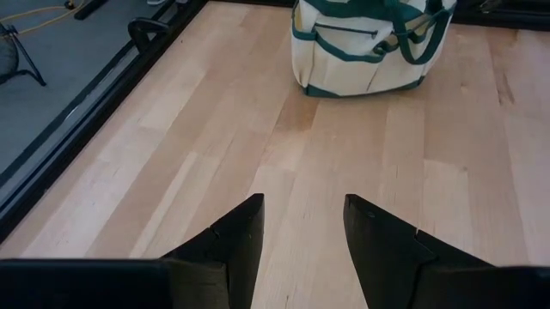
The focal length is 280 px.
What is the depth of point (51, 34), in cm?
219.2
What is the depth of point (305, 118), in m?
0.377
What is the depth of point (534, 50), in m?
0.427
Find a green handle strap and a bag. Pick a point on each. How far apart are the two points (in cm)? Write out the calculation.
Green handle strap: at (442, 16), depth ≈ 29.8 cm
Bag: at (367, 42), depth ≈ 30.8 cm
Gap across the image ≈ 8.2 cm
Depth gap = 30.8 − 29.8 = 1.0 cm
Total distance = √(gap across the image² + depth gap²) = √(8.2² + 1.0²) = 8.3 cm
